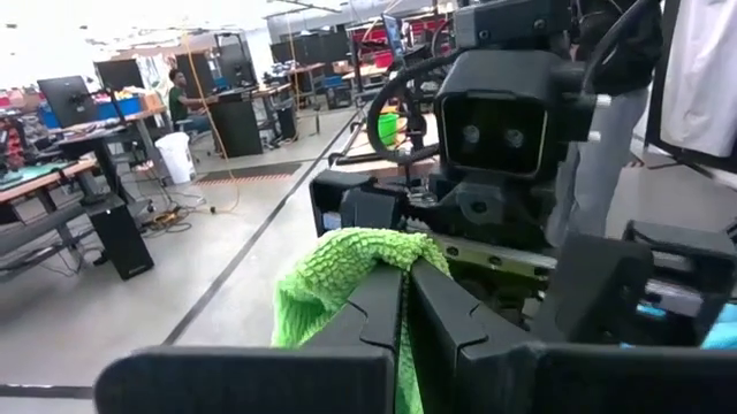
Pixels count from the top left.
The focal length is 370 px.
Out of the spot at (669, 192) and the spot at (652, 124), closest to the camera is the spot at (669, 192).
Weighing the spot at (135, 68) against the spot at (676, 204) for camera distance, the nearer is the spot at (676, 204).
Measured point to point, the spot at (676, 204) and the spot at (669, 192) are 0.7 feet apart.
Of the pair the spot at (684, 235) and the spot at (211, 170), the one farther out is the spot at (211, 170).
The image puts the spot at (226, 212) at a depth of 12.4 feet.
